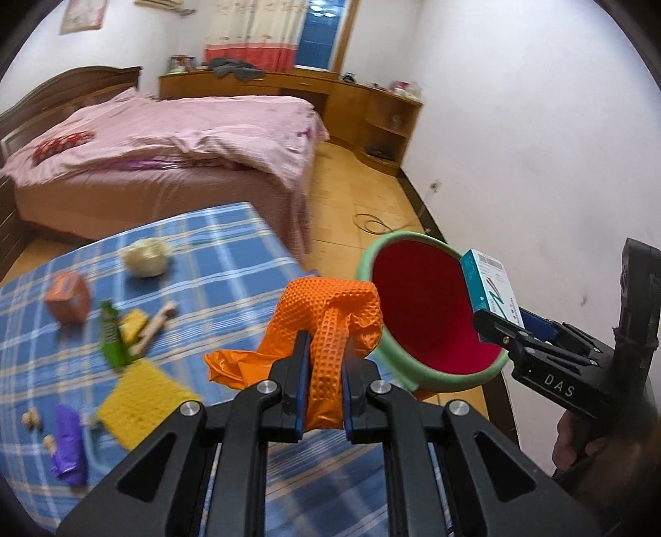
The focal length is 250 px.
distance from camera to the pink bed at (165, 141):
678 millimeters
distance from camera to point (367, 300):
124 millimeters
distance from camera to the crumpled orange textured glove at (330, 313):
114 millimeters
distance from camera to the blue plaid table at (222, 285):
276 millimeters
